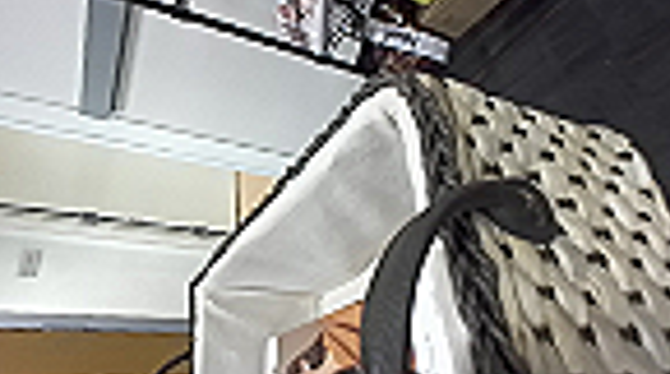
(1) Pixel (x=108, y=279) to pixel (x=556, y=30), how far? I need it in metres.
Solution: About 2.825 m.
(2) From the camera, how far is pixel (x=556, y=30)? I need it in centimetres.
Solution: About 117.1 cm.
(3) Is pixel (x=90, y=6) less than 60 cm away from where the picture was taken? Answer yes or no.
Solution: No.
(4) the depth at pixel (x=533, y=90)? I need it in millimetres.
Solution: About 1205 mm.
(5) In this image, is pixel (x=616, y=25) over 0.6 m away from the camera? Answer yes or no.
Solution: Yes.
